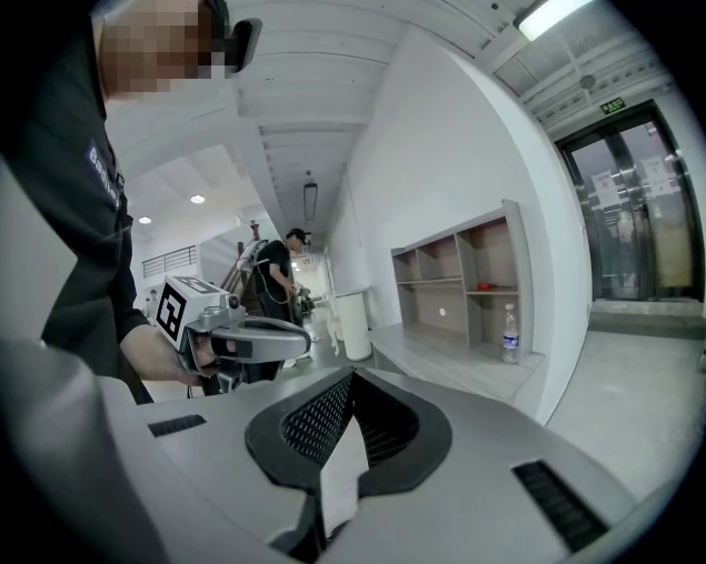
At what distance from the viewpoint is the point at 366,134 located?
5.012 ft

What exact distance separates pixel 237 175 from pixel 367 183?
2.965 meters

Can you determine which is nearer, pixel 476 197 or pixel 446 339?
pixel 476 197

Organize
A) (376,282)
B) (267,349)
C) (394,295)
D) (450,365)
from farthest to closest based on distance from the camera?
(376,282) > (394,295) > (450,365) > (267,349)

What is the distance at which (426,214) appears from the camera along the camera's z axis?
3.364ft

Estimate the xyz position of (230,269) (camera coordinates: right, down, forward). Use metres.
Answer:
(-3.037, -0.316, 3.649)

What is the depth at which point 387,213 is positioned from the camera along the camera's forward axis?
1.491 meters

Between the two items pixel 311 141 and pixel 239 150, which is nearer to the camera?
pixel 239 150

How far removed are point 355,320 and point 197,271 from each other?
3092mm

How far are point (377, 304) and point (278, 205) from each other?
265.1 centimetres

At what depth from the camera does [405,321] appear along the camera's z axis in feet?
4.170

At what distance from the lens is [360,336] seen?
1706 mm

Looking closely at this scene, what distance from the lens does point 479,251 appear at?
677 mm

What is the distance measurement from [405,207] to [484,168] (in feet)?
2.263

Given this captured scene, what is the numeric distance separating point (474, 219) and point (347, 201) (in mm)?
2196

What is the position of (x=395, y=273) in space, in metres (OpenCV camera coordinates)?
(0.324, -0.064, 1.268)

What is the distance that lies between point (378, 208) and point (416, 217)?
61.7cm

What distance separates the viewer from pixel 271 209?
2.855 metres

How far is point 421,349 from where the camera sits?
0.806 metres

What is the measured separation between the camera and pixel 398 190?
125.4 cm

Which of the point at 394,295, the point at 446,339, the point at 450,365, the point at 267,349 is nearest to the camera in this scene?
the point at 267,349

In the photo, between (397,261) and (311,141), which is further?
(311,141)

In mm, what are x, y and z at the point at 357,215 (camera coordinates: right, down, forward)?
(61, -920, 2246)
